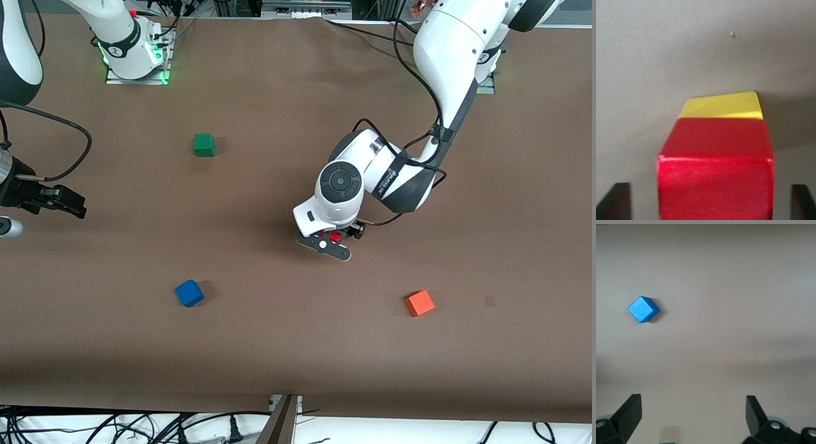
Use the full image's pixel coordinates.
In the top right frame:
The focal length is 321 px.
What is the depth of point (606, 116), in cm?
23.3
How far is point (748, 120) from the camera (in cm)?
17.6
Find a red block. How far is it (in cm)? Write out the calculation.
Position in the image: (716, 194)
Edge pixels: (658, 186), (772, 187)
Size in pixels = √((772 - 658)² + (187 - 186)²) = 114 px
Actual size ≈ 4.8 cm
Depth = focal length × actual size / size in pixels = 321 × 4.8 / 114 = 13.5 cm
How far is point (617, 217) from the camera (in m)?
0.135
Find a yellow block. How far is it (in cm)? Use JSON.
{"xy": [722, 107], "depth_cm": 20.1}
